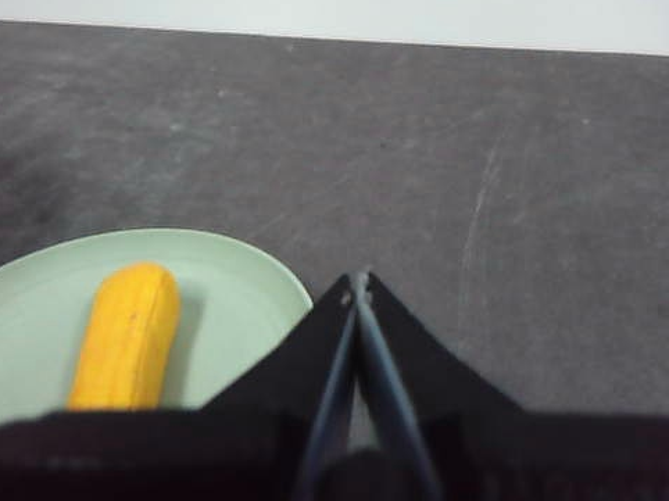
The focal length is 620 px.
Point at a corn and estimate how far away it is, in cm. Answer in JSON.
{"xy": [126, 335], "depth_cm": 28.5}
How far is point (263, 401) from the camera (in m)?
0.080
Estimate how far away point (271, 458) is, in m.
0.052
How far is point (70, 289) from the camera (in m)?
0.357
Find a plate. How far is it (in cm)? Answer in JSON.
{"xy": [0, 324], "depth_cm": 33.4}
